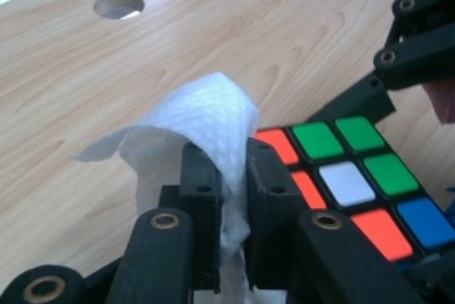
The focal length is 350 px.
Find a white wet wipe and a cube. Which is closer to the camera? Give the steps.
White wet wipe: at (198, 124), depth ≈ 9.1 cm
Cube: at (348, 183), depth ≈ 11.2 cm
Comparison: 9.1 < 11.2
Closer to the camera: white wet wipe
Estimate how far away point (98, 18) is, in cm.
32.3
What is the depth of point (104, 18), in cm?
32.3
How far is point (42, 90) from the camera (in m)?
0.260
